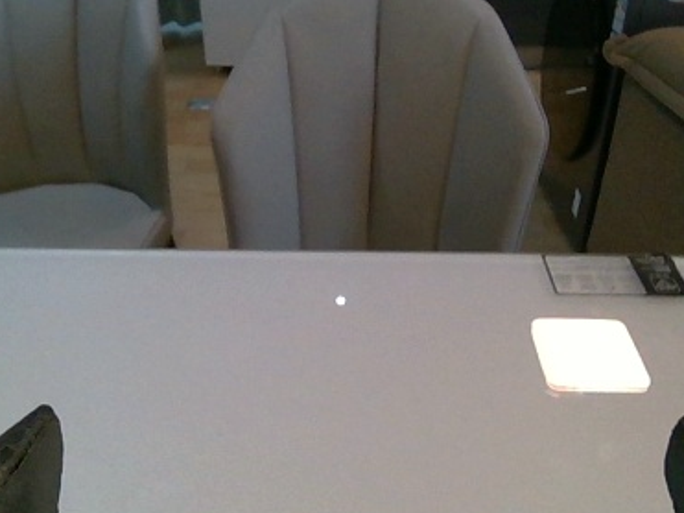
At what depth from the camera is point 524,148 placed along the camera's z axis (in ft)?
3.02

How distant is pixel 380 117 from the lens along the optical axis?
1020 mm

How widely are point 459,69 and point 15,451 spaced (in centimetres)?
97.6

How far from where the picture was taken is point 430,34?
100.5cm

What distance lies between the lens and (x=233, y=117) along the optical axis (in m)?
0.97

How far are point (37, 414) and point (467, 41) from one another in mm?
977

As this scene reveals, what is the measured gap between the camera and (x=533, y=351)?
68.0 cm

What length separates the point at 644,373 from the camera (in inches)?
25.92

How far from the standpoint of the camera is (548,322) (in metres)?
0.72

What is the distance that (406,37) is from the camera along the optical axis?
3.308 ft

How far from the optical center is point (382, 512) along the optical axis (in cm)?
52.0

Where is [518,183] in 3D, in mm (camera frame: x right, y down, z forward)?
(219, -90, 928)

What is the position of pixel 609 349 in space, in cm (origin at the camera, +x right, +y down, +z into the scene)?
(24.5, 8.6, 68.5)

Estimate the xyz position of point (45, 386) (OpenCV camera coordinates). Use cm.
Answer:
(-26.1, 11.4, 62.8)
